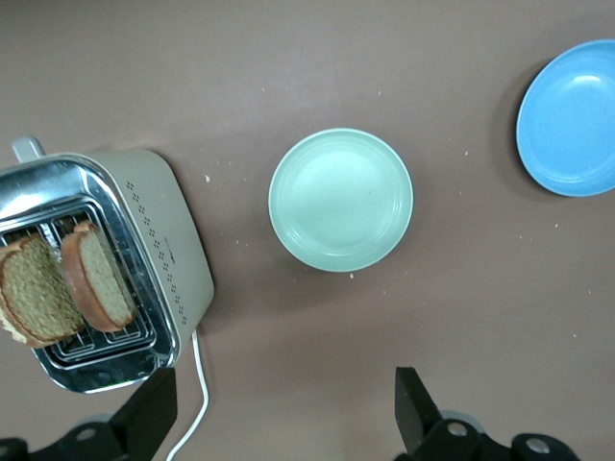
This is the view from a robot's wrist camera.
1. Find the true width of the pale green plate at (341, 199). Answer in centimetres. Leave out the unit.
20.2
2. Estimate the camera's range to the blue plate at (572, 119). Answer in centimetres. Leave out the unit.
50.1
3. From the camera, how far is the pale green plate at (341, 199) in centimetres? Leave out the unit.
53.1
